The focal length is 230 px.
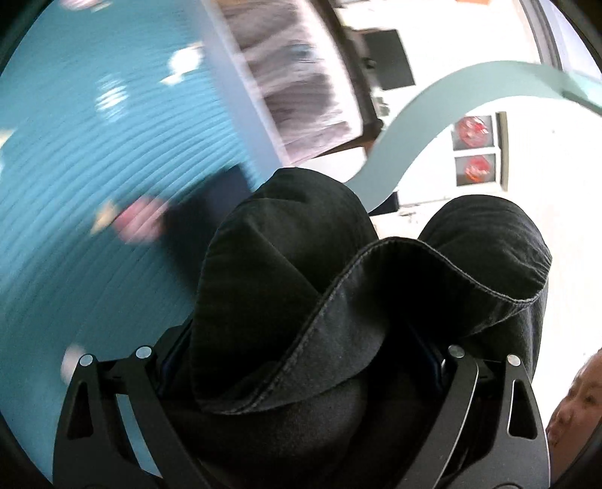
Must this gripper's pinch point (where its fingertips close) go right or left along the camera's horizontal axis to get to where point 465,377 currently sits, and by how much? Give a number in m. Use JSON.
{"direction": "right", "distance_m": 0.056}

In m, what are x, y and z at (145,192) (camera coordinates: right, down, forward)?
(-0.276, -0.088, 0.332)

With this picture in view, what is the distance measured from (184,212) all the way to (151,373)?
40.9cm

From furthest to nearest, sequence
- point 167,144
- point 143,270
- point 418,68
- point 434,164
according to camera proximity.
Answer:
point 434,164 → point 418,68 → point 167,144 → point 143,270

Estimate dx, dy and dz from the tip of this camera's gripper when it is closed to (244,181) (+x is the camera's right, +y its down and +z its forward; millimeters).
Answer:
(-150, -196, 448)

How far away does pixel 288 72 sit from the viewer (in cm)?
43.6

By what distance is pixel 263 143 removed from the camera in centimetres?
55.2

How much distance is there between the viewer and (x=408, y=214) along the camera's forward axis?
2616mm

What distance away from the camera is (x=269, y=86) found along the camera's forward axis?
46.8cm

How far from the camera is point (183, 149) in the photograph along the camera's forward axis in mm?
412

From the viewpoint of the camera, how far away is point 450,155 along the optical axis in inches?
86.16

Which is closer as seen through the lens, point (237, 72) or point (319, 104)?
point (237, 72)

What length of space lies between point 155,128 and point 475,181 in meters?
3.257

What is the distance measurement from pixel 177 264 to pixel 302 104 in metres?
0.489

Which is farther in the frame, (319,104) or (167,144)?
(319,104)

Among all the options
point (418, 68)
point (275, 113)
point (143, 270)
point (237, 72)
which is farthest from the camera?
point (418, 68)

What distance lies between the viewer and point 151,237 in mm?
342

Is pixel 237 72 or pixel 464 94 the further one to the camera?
pixel 237 72

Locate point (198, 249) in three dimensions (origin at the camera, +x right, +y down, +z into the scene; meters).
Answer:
(-0.212, 0.014, 0.442)

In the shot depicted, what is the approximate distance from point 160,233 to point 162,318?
0.153 meters

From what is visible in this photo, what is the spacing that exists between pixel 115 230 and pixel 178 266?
0.475 ft

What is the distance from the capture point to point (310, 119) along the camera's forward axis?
57.0cm

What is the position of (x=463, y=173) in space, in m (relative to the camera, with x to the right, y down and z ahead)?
(2.040, -0.870, 2.294)

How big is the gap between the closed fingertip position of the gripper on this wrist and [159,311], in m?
0.335

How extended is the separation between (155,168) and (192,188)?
0.319 ft

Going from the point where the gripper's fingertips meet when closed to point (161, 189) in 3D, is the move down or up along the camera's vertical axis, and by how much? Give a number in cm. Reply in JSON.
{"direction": "up", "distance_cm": 13.5}

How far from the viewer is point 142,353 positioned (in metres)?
0.065
